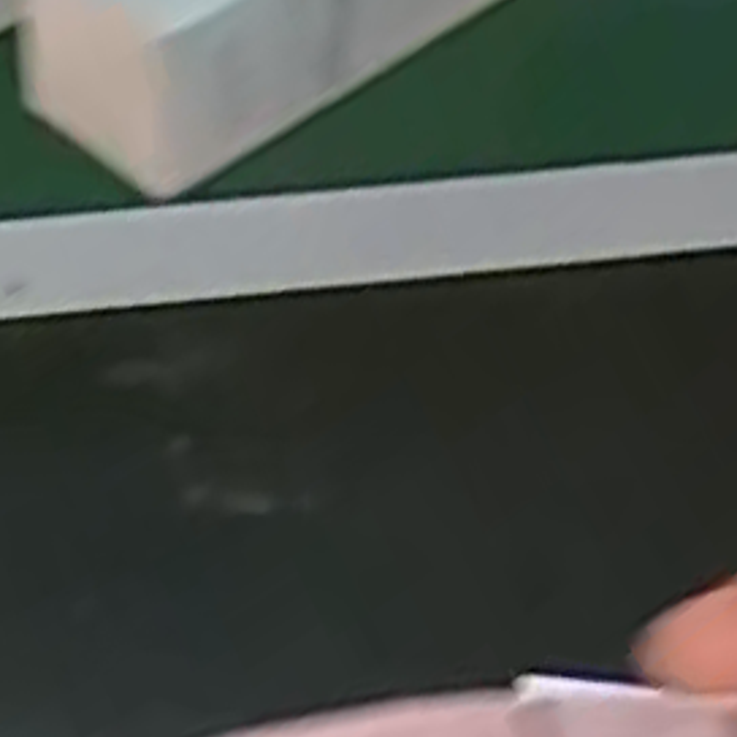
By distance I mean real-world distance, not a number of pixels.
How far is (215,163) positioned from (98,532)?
13.8 centimetres

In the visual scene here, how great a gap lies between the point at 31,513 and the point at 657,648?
289 mm

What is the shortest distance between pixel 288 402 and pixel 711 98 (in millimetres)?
915

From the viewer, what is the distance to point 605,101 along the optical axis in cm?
135.9

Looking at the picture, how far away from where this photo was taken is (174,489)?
0.442m

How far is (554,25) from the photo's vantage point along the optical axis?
4.464ft

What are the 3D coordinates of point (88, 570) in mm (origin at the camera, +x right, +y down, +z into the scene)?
(-68, 49, 434)

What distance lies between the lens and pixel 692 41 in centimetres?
130.2

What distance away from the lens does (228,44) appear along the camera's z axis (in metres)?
0.507

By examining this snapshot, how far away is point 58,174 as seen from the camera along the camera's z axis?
0.559 meters

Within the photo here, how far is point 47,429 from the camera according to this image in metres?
0.452

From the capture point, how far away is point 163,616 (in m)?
0.425

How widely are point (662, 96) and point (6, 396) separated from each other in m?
0.947

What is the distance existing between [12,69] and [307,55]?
0.090 meters

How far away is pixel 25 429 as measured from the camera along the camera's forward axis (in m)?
0.452

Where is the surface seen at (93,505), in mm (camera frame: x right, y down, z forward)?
(-68, 34, 441)

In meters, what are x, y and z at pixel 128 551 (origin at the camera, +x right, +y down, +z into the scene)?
(-0.059, 0.045, 0.435)
